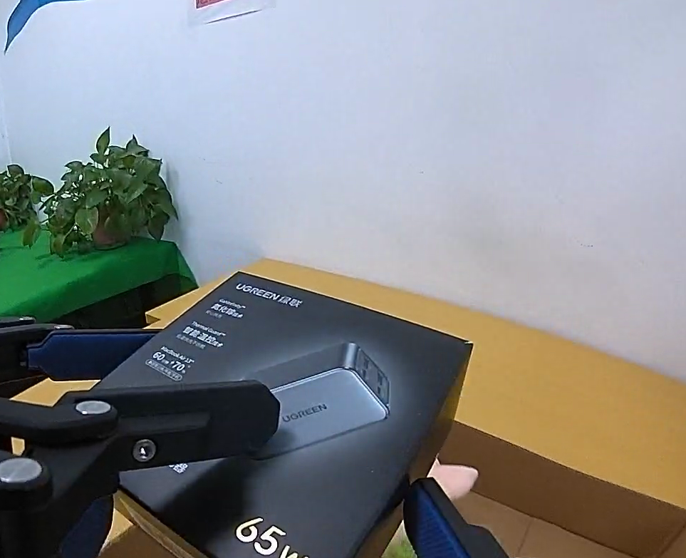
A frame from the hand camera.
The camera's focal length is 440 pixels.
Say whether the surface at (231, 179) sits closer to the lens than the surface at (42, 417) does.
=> no
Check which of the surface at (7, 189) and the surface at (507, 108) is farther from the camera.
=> the surface at (7, 189)
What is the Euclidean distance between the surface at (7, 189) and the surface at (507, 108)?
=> about 206.1cm
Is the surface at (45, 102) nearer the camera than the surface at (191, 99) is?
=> no
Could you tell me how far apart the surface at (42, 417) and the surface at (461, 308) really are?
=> about 87.5cm
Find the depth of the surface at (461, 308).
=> about 88.3cm
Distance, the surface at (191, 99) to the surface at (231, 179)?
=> about 26.3cm
